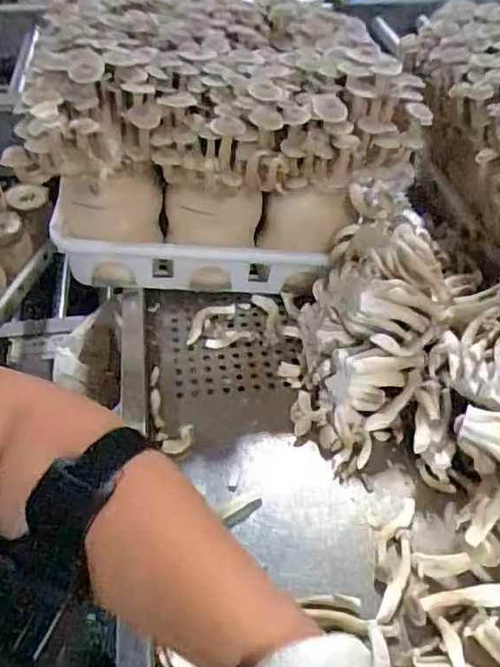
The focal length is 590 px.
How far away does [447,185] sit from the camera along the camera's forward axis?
1036 mm

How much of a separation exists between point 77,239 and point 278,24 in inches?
19.19

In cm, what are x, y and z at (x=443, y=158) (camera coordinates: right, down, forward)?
(33.1, -29.9, 99.1)

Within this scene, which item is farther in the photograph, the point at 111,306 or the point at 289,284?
the point at 111,306

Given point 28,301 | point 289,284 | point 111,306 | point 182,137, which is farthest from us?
point 28,301

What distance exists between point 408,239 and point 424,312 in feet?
0.319

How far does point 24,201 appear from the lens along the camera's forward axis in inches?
70.03

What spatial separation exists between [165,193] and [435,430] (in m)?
0.464

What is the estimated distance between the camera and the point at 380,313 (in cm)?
71.3

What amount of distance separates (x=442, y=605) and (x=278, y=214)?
22.09 inches

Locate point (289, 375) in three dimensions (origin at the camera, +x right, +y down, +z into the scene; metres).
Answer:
(0.054, 0.058, 0.795)

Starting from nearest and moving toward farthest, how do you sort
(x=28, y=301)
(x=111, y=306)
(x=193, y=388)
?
(x=193, y=388)
(x=111, y=306)
(x=28, y=301)

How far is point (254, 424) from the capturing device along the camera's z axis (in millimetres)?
750

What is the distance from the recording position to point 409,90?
757 mm

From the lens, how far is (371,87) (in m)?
0.737

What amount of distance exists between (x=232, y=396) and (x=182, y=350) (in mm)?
110

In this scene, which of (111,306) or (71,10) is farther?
(111,306)

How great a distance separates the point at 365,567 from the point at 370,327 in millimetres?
278

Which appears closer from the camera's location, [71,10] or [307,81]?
[307,81]

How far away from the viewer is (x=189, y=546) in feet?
0.919

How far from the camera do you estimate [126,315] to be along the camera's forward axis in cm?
93.8

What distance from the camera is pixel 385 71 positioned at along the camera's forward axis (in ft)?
2.398

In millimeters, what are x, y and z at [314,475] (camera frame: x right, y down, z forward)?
(76, 167, 687)
